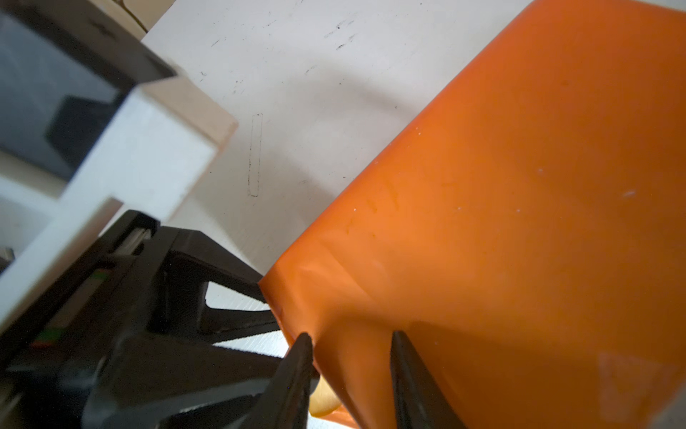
**Question:** What's the distance to the spot at (369,294) from the camera position? (in centimetres)
**Answer:** 10.3 cm

**Question:** how far away is the spot at (571,342) from the spot at (523,242)
(in centimetres)
**Answer:** 3.3 cm

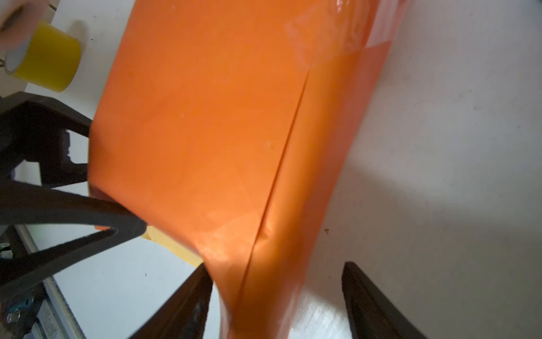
**Question:** What's the distance to the spot at (393,112) from the camera position? (in centimetres)
**Answer:** 12.0 cm

**Question:** how far away is the spot at (462,267) from the spot at (439,274)
(in centimetres)
**Answer:** 1.1 cm

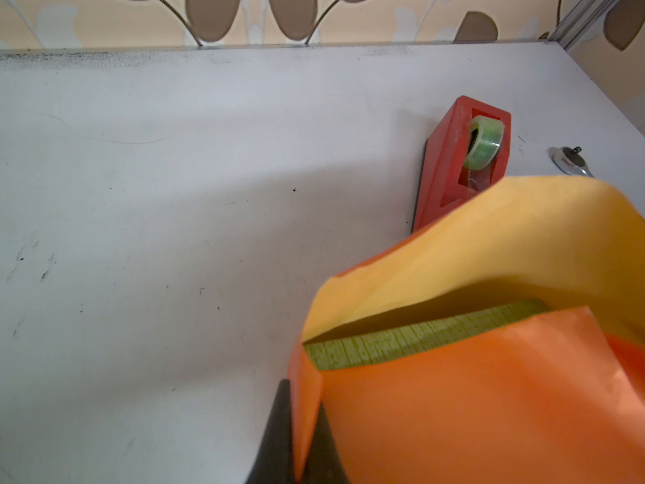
**Question:** What's the distance to the spot at (192,248) from the camera position? (in centimetres)
**Answer:** 24.0 cm

**Question:** how far away is the spot at (185,469) from the spot at (29,339)
(in centimetres)
**Answer:** 15.1 cm

